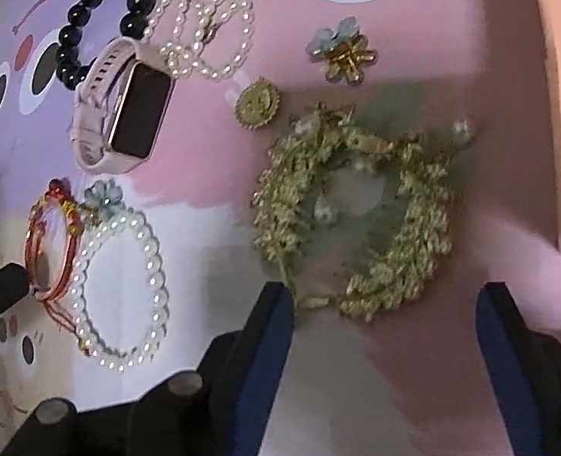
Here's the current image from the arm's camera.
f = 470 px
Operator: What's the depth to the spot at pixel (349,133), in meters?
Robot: About 0.153 m
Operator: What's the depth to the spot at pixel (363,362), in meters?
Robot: About 0.143 m
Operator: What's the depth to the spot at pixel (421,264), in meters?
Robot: About 0.135 m
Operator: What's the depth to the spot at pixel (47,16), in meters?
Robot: About 0.329 m
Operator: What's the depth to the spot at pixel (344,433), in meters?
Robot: About 0.143 m
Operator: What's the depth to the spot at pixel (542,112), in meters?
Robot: About 0.120 m
